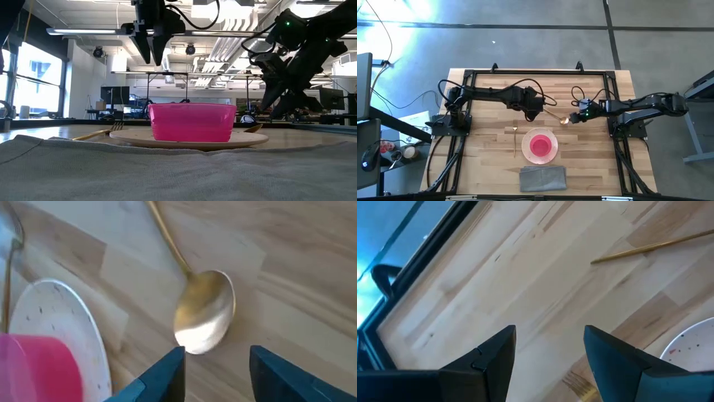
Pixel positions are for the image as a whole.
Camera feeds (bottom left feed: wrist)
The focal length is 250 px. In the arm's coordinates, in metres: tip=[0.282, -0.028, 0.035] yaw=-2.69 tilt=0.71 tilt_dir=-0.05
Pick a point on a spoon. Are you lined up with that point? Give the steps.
Spoon: at (204, 315)
Spot straight below the gripper: (259, 343)
Gap right in the picture ~ -0.035 m
Gap up in the picture ~ 0.015 m
Picture right, in the arm's axes = (cos(yaw), sin(yaw)) = (cos(-2.69), sin(-2.69)) = (-0.900, -0.436)
Picture up, in the arm's axes = (-sin(yaw), cos(yaw)) = (0.436, -0.900)
Move = gap right * picture right + gap up * picture up = -0.035 * (-0.900, -0.436) + 0.015 * (0.436, -0.900) = (0.038, 0.002) m
New position = tip + move = (0.282, -0.028) + (0.038, 0.002) = (0.320, -0.026) m
Length of the move = sqrt(0.038**2 + 0.002**2) = 0.038 m
Lined up (within 0.02 m)? 0.038 >= 0.02, so no
